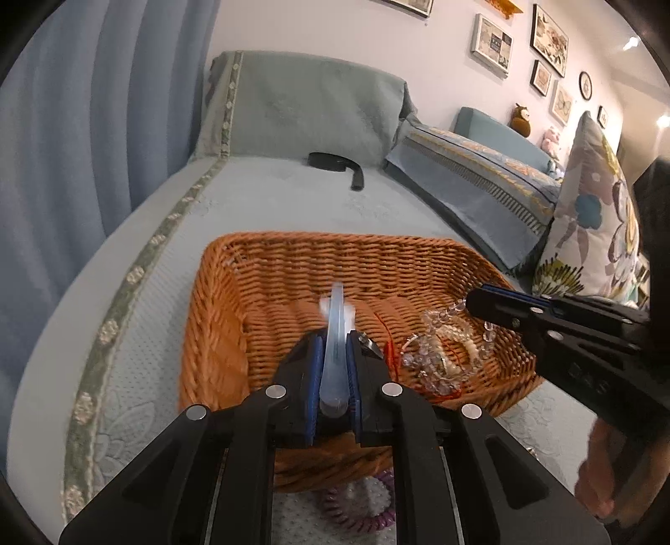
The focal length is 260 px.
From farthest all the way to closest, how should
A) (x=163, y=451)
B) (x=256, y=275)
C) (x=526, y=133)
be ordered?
(x=526, y=133) > (x=256, y=275) > (x=163, y=451)

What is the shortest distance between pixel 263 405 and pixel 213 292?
10.9cm

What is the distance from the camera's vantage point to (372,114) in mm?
877

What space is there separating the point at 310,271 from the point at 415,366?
12.5 cm

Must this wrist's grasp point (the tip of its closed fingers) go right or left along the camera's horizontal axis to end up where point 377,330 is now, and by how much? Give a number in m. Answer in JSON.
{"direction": "right", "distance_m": 0.038}

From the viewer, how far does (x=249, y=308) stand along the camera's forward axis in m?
0.22

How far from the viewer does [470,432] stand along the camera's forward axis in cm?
5.6

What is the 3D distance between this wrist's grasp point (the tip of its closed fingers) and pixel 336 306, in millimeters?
22

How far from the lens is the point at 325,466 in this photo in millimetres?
87

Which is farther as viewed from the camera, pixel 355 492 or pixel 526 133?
pixel 526 133

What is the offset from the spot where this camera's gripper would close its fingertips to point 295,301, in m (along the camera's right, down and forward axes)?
(-0.037, -0.012, 0.109)

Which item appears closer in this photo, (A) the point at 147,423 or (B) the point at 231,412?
(B) the point at 231,412

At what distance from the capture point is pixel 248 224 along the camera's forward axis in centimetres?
37.5

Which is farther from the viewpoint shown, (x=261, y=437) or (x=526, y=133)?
(x=526, y=133)

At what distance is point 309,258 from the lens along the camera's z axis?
0.769ft

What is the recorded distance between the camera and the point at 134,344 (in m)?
0.17

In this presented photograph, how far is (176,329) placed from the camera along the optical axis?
0.650ft

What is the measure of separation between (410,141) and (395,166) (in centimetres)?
11.9

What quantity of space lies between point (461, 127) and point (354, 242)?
1.31 meters

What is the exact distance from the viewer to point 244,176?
1.973 feet

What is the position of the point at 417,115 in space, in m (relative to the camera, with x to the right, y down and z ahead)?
(0.418, -0.813, 1.064)

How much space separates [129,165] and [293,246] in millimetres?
559

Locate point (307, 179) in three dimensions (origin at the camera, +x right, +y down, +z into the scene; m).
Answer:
(-0.071, -0.254, 0.635)

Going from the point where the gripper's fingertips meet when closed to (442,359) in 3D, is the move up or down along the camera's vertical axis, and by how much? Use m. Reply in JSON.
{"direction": "down", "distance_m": 0.031}

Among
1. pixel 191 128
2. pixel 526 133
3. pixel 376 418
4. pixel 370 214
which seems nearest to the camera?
pixel 376 418

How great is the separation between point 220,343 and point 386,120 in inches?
41.29

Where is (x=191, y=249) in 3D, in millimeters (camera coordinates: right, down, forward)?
(-187, -37, 299)
